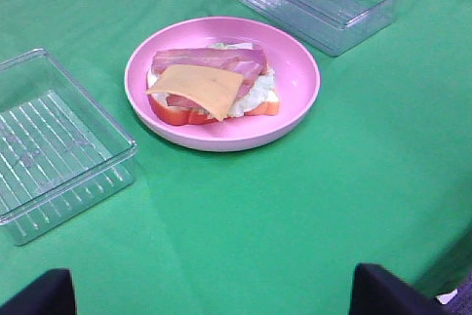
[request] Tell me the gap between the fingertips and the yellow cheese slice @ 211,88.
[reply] 14.9 inches
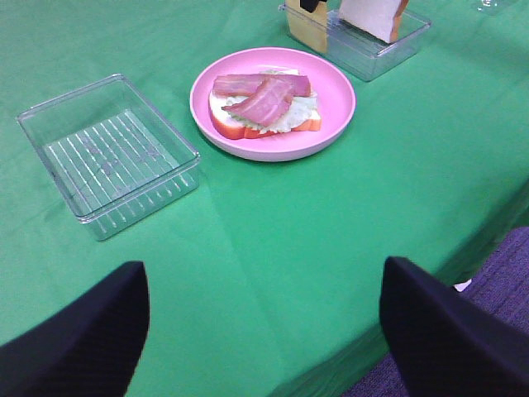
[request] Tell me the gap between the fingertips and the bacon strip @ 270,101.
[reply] 15.7 inches
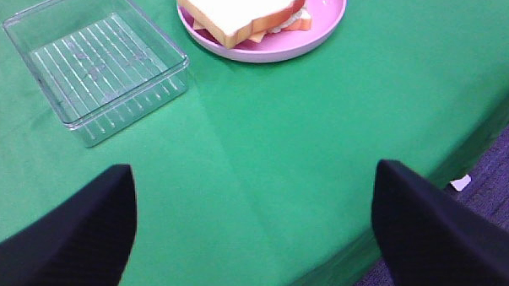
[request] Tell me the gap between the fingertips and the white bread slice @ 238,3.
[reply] 15.1 inches
